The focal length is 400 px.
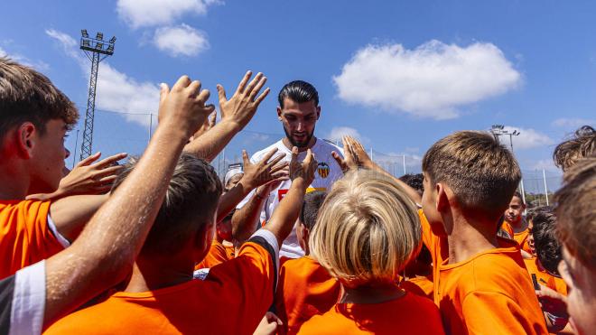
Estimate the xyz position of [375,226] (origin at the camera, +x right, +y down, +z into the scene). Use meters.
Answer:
(0.31, 0.23, 1.58)

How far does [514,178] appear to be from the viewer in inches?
80.0

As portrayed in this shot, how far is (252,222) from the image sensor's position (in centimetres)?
287

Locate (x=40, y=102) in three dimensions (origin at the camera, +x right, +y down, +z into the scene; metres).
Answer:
(-1.09, -0.27, 1.68)

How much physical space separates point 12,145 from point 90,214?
460 mm

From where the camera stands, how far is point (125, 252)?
0.97 m

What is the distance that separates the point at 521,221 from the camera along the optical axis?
22.9 ft

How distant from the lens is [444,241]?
2.40 meters

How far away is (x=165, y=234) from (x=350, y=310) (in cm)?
76

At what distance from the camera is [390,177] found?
2.13 m

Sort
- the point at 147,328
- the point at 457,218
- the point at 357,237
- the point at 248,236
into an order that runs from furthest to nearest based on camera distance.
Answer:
the point at 248,236 > the point at 457,218 > the point at 357,237 > the point at 147,328

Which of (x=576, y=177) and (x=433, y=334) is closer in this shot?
(x=576, y=177)

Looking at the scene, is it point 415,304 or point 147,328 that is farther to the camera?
point 415,304

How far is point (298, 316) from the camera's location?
2.34m

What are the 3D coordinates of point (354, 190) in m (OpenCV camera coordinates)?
(0.25, 0.10, 1.74)

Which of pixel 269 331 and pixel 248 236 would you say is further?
pixel 248 236

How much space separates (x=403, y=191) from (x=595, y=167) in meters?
0.84

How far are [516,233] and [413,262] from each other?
16.1ft

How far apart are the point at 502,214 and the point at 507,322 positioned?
69cm

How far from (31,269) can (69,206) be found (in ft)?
1.84

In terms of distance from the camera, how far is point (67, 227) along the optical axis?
1.45 m

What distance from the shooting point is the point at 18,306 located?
0.91 m

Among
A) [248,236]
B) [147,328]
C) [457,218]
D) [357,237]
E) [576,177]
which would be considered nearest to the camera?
[576,177]
